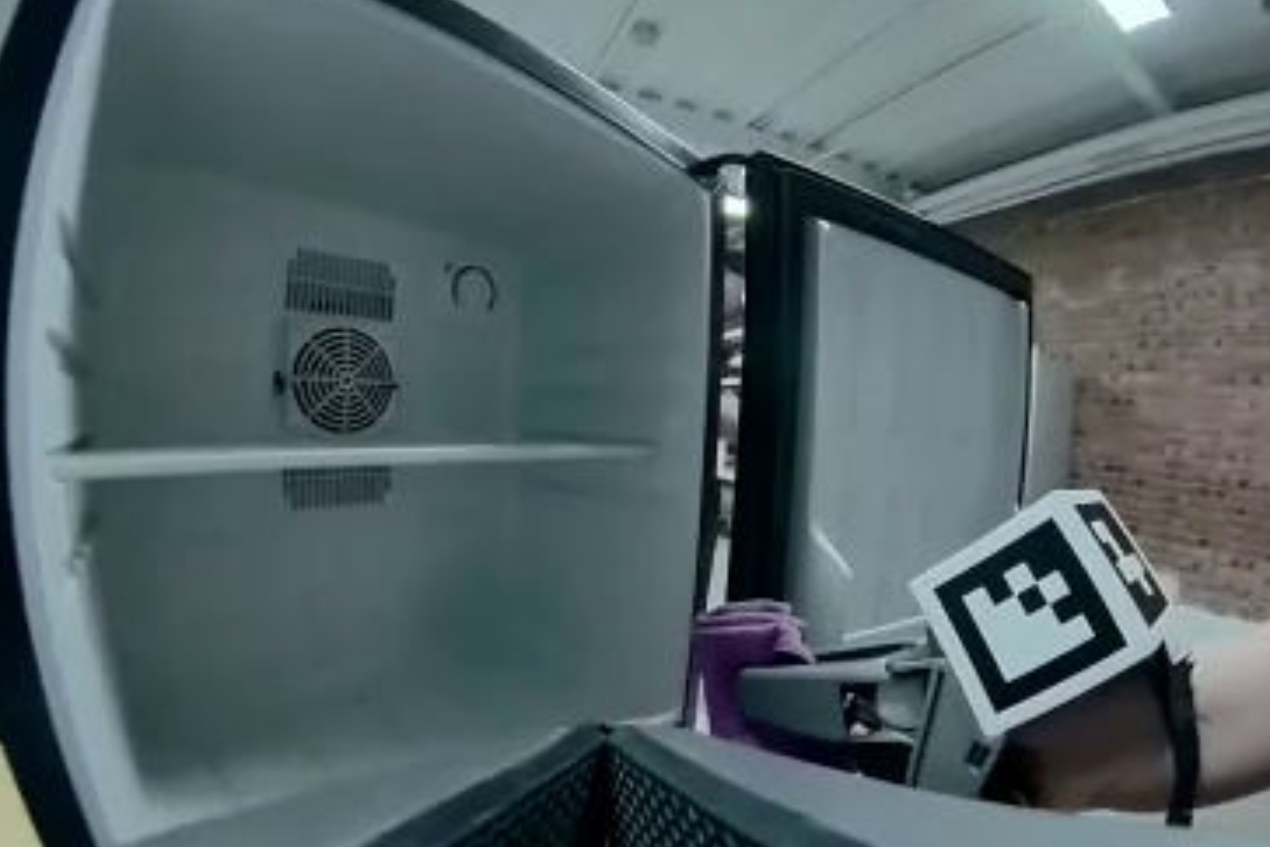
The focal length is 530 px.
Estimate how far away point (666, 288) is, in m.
0.385
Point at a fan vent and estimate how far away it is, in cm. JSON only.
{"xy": [344, 372], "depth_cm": 37.7}
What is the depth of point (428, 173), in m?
0.322
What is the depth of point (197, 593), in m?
0.315
